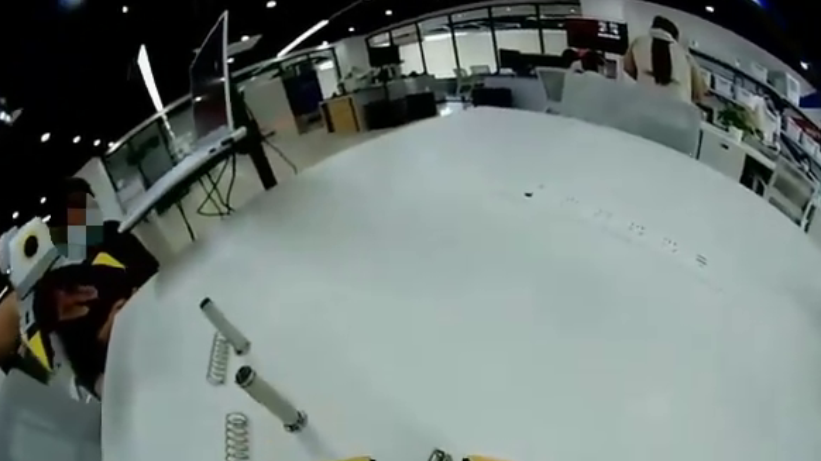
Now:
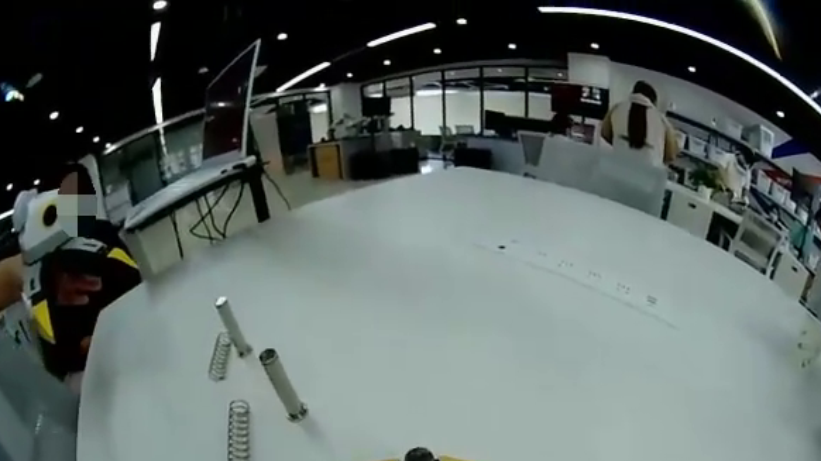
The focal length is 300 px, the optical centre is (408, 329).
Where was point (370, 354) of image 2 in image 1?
[373, 344]
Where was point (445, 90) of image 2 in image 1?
[454, 33]
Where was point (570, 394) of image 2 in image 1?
[610, 391]
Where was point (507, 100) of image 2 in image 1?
[520, 38]
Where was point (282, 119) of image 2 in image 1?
[288, 81]
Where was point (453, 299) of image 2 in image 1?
[472, 265]
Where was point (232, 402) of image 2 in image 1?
[228, 415]
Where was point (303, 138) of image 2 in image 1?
[313, 97]
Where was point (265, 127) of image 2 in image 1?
[272, 92]
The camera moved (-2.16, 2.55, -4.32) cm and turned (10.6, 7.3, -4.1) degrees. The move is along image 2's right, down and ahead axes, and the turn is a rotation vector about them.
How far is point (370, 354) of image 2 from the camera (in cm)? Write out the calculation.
Match in image 1: (373, 344)
Lens distortion: small
Corrected for the turn = (373, 344) rotated by (-10.6, -7.3, 4.1) degrees = (329, 398)
Shift in y = 398 − 354 = 44 px
Pixels from centre = 398 − 329 = 69 px
Depth = (focal length × move down − pixels from centre × move ahead) / shift = (300 × 2.55 − 69 × (-4.32)) / 44 = (765 − (-298.08)) / 44 = 1063.08 / 44 = 24.2 cm
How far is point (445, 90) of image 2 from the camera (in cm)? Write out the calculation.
Match in image 1: (454, 33)
Lens distortion: too large to triangulate
Depth by eye ≈ 432.3 cm
